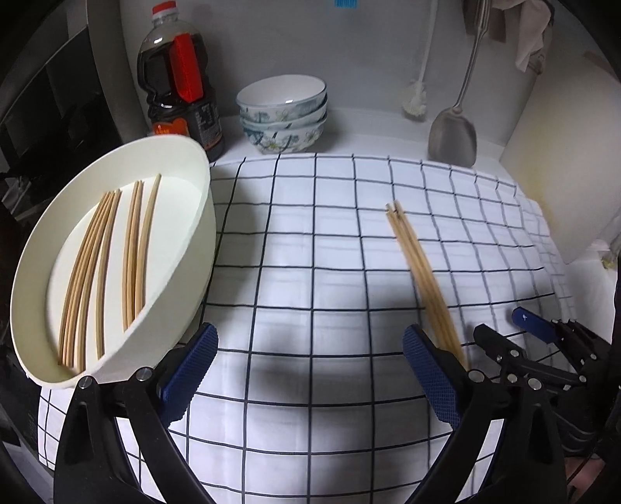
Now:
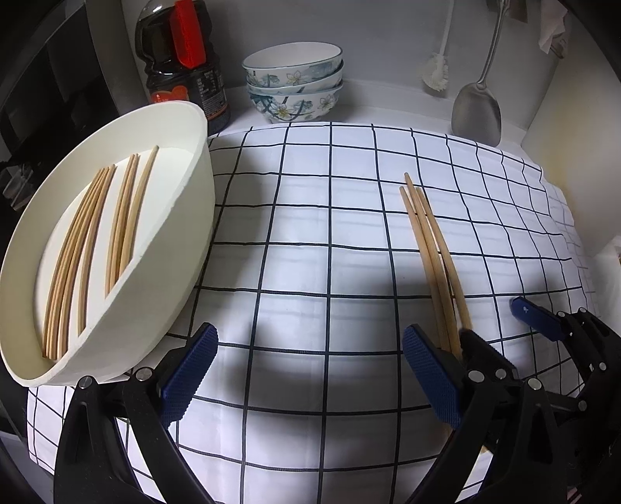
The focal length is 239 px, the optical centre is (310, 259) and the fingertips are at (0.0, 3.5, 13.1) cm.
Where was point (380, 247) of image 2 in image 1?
[357, 268]
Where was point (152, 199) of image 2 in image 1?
[159, 224]
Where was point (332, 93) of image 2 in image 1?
[317, 127]
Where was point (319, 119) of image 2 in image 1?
[305, 150]
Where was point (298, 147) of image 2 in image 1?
[286, 179]
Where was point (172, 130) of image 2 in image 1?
[174, 161]
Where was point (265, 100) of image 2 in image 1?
[257, 135]
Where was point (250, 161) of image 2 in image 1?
[244, 192]
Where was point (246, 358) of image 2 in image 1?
[245, 360]
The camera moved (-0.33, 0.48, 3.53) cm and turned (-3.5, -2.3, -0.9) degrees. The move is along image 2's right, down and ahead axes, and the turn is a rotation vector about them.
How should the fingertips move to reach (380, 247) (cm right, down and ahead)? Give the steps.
Match in image 1: (357, 268)
Lens distortion: too large to triangulate
Depth ≈ 17.9 cm
Right of the camera ≈ 5.4 cm
Down from the camera ≈ -0.9 cm
Offset = (right, down, depth) - fingertips = (5.4, -0.9, 17.9) - (0.0, 3.5, 13.1) = (5.4, -4.4, 4.8) cm
Between the fingers? no
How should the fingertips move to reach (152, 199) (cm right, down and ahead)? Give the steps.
Match in image 1: (159, 224)
Lens distortion: too large to triangulate
Depth ≈ 17.6 cm
Right of the camera ≈ -14.3 cm
Down from the camera ≈ -5.4 cm
Offset = (right, down, depth) - fingertips = (-14.3, -5.4, 17.6) - (0.0, 3.5, 13.1) = (-14.3, -8.9, 4.5) cm
Between the fingers? no
